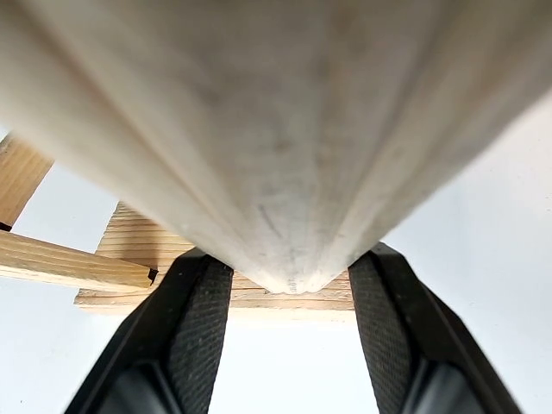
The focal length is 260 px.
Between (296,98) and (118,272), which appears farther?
(118,272)

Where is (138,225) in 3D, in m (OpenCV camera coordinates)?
(-0.099, 0.002, 0.178)

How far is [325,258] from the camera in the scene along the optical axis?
7.3 cm

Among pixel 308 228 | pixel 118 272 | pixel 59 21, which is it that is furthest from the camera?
pixel 118 272

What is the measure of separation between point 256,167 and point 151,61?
2.0 cm

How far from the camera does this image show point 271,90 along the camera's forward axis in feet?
0.11

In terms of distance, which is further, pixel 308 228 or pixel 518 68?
pixel 308 228

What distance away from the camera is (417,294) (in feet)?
0.20

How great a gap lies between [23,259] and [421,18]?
17.1cm

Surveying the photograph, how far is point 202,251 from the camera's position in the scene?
7.6cm

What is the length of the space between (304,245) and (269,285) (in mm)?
38

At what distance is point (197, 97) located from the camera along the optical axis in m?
0.04

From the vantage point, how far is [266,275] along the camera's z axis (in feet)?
0.28

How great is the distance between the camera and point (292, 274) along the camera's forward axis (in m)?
0.08

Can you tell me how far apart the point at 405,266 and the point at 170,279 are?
6.1 centimetres

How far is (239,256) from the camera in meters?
0.07

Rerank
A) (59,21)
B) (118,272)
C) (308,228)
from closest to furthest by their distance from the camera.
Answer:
(59,21) → (308,228) → (118,272)

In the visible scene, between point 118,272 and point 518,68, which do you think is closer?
point 518,68

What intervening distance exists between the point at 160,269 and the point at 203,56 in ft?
0.51

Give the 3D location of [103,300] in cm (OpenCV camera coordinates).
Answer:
(-10.8, 4.7, 15.7)

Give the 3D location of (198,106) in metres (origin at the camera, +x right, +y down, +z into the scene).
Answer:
(-0.012, -0.016, 0.036)

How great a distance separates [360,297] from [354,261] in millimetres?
11

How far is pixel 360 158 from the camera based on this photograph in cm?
4.4
